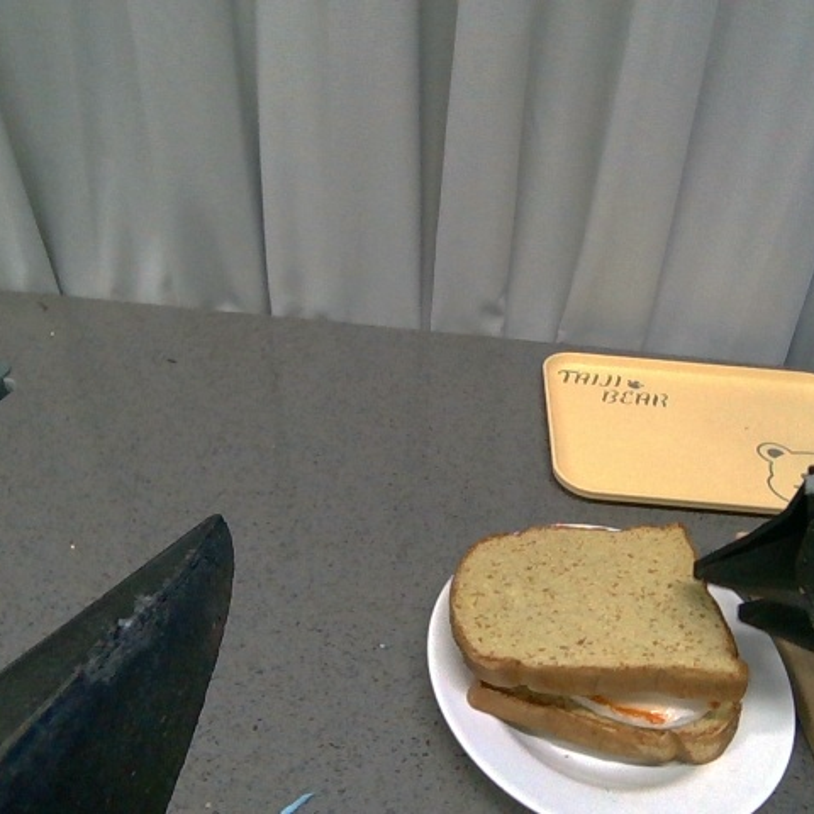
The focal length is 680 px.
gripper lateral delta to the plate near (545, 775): 37 mm to the right
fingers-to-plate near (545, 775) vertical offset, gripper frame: 240 mm down
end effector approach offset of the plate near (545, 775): 115 mm
